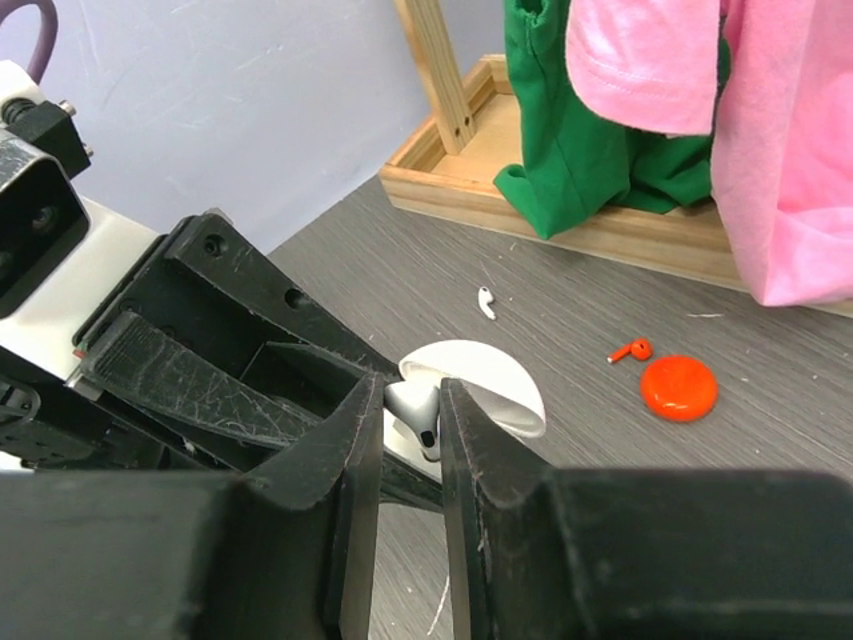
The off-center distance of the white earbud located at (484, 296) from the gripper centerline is 6.2 cm right.
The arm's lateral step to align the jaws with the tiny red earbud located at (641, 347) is 17.3 cm right.
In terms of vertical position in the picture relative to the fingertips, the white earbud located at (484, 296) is further up.
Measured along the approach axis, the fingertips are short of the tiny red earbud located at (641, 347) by 16.3 cm.
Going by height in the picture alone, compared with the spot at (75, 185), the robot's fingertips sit lower.
